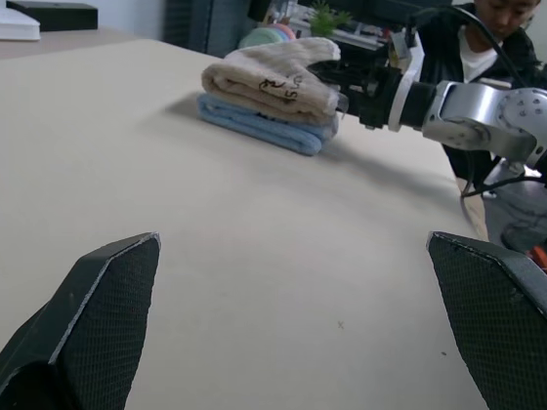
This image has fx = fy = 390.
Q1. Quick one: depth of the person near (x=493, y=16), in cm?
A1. 95.1 centimetres

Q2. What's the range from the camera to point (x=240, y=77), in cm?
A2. 42.6 centimetres

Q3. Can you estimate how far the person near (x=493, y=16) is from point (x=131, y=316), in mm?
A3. 1143 millimetres

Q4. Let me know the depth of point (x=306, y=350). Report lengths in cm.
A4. 18.7 centimetres

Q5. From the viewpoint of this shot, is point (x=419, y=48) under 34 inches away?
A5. yes

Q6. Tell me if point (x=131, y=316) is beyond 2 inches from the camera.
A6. yes

